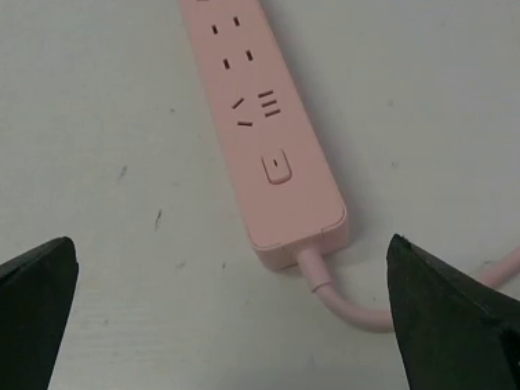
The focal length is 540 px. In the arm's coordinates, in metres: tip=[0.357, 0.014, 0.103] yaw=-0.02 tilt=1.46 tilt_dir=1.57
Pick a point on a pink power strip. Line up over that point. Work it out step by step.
Pink power strip: at (288, 199)
Spot straight below the gripper: (265, 354)
Error right in the picture ≈ 0.014 m
Error up in the picture ≈ 0.058 m
Picture right, in the arm's axes = (cos(yaw), sin(yaw)) = (cos(-0.02), sin(-0.02)) = (1.000, -0.020)
Picture up, in the arm's axes = (-sin(yaw), cos(yaw)) = (0.020, 1.000)
Move = error right * picture right + error up * picture up = 0.014 * (1.000, -0.020) + 0.058 * (0.020, 1.000) = (0.015, 0.058) m
New position = tip + move = (0.357, 0.014) + (0.015, 0.058) = (0.372, 0.072) m
Distance to move = sqrt(0.015^2 + 0.058^2) = 0.060 m
Lined up before moving (within 0.02 m)? 0.060 >= 0.02, so no
